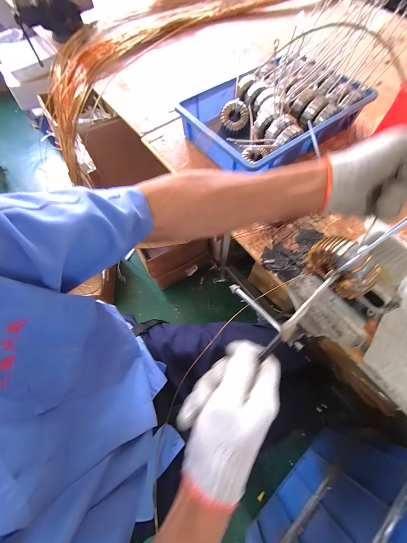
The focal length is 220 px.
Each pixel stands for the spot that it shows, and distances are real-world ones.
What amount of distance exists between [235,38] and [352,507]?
161.9 centimetres

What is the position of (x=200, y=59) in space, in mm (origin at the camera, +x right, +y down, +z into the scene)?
(-12, -855, 874)

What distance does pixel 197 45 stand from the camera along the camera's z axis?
0.858 m

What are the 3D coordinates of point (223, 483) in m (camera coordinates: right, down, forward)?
(0.018, 0.184, 0.188)

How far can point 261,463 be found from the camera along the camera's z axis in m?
0.902

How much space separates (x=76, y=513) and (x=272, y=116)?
729 millimetres

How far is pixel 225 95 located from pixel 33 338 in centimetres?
69.9

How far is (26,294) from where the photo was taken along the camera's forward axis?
19.9cm

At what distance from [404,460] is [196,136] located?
0.979 meters

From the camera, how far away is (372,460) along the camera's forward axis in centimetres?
62.9

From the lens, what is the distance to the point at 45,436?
21.6 centimetres

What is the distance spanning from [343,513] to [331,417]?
39.2cm

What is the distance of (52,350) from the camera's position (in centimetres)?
24.5

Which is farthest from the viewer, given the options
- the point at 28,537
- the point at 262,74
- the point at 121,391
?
the point at 262,74

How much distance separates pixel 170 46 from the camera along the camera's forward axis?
0.819 metres

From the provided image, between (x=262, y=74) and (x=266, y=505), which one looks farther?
(x=266, y=505)

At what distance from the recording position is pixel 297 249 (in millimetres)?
450

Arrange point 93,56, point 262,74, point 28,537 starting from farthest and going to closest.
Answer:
1. point 93,56
2. point 262,74
3. point 28,537

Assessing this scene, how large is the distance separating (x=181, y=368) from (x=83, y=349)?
0.731 feet

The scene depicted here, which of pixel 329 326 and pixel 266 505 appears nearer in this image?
pixel 329 326

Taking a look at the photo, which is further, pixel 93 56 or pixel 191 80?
pixel 191 80

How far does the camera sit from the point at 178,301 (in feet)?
3.939

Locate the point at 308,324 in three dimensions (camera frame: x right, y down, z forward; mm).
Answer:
(143, 72, 293)
